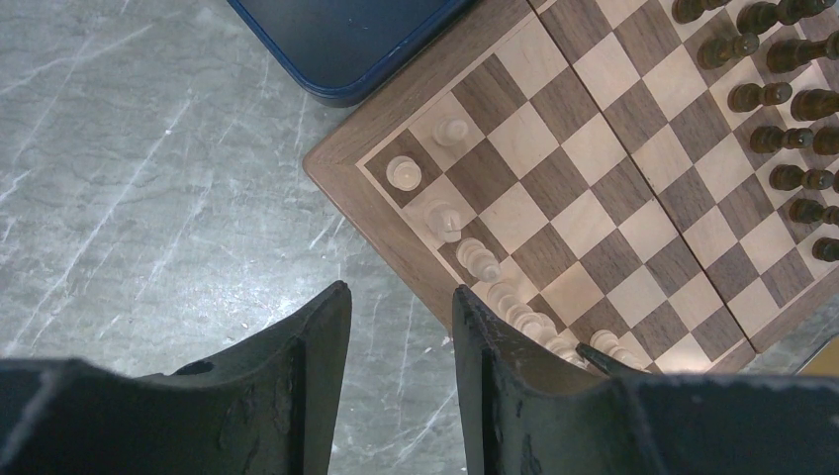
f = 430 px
Does the hand's line of travel pass the navy tray at (341, 44) at a distance of 2 cm or less? True or false?
false
Can you confirm the board at (630, 49) lies to the right of the end effector? True or false?
true
Before grasping the square wooden chessboard at (602, 178), does the gripper need to go left? True or false?
false
